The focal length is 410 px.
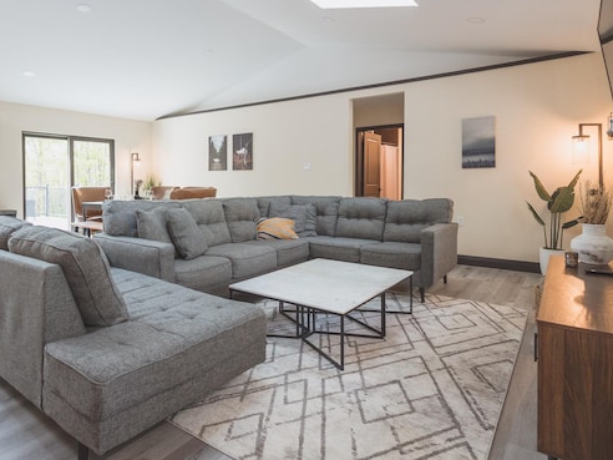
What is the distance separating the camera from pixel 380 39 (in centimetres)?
492

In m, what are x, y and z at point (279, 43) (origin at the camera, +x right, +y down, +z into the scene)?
(-0.38, -2.58, 5.66)

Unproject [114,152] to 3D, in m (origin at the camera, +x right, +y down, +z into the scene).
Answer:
(-3.92, -1.57, 8.10)

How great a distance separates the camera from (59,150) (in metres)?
7.25

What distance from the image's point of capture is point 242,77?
6.79 m

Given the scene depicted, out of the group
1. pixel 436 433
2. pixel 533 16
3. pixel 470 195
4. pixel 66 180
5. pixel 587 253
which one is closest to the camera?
pixel 436 433

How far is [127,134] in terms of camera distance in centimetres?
834

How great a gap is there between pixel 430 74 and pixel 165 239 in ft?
13.8

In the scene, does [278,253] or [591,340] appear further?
[278,253]

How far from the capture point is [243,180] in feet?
24.8

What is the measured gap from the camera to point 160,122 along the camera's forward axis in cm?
865

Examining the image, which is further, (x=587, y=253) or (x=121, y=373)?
(x=587, y=253)

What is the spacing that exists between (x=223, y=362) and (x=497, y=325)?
2.22 m

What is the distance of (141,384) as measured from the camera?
4.82 ft

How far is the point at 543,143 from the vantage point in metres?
4.88

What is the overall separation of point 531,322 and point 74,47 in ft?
18.9

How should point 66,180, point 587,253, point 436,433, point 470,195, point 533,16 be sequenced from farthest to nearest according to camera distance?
point 66,180, point 470,195, point 533,16, point 587,253, point 436,433

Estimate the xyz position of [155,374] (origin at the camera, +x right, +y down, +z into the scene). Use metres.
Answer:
(-0.58, 0.55, 1.52)

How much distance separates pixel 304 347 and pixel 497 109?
4038 mm

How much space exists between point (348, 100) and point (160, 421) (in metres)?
5.50

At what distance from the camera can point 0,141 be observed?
6.35 m

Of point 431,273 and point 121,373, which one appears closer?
point 121,373

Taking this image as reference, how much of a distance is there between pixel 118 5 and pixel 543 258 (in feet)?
17.4
